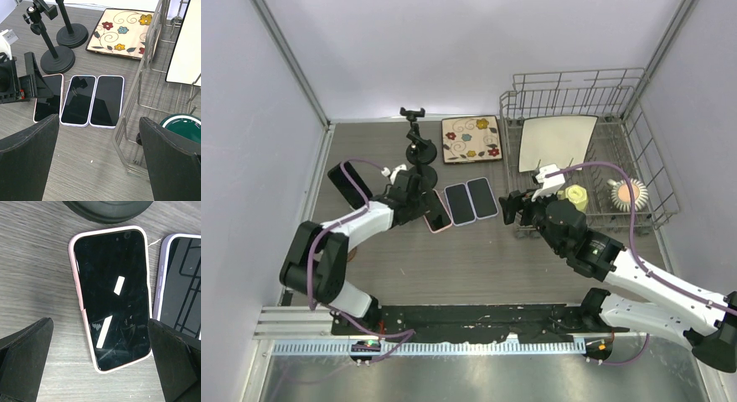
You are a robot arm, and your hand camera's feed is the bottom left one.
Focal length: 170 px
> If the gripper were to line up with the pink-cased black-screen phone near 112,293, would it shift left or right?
right
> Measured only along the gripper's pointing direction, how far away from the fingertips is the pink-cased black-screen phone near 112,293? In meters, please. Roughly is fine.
0.03
